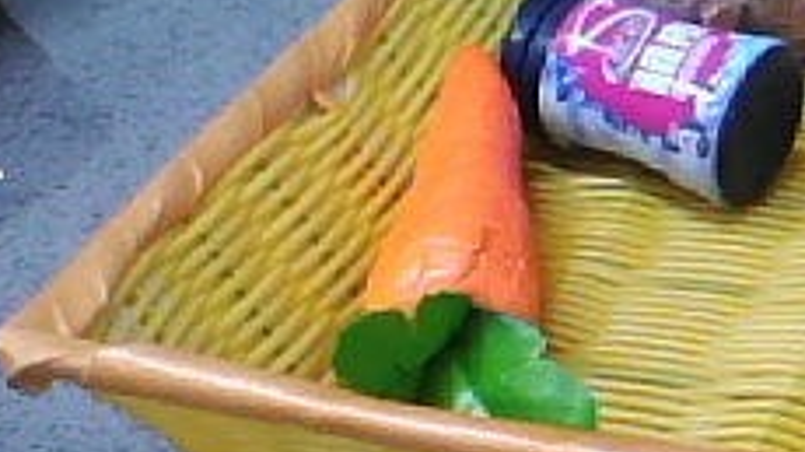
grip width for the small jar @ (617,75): 4.2 centimeters
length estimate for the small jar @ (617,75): 8.8 centimeters
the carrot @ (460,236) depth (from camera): 39.9 centimeters
